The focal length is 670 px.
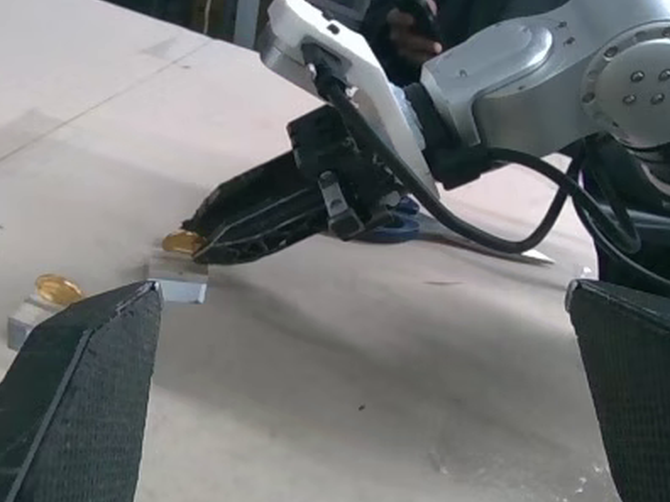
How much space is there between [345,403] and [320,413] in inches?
0.58

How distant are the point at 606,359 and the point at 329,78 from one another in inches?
7.27

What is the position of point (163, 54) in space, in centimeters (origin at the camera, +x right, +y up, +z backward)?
(-15.6, 17.8, -59.9)

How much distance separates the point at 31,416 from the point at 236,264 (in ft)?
0.986

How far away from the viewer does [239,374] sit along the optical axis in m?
0.295

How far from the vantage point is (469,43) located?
303mm

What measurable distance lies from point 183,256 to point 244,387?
80 millimetres

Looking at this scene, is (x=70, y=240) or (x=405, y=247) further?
(x=405, y=247)

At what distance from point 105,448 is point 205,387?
0.215 metres

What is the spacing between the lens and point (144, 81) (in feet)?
1.766

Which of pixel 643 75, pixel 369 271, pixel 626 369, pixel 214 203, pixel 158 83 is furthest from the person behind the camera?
pixel 158 83

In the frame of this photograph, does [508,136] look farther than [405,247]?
No

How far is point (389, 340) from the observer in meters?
0.343

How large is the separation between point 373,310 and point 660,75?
0.175 m

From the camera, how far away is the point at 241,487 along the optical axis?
0.247m

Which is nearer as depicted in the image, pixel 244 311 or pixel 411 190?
pixel 411 190

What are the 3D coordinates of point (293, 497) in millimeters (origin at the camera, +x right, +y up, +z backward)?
(-16, -94, -250)

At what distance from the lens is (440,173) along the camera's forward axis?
29.7cm

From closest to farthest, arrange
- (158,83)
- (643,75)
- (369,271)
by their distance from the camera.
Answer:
(643,75) < (369,271) < (158,83)

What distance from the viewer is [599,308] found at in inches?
3.80

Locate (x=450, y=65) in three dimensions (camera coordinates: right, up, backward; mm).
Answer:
(51, 82, -298)

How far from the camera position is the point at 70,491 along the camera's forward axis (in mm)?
64

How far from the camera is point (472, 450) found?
295 mm
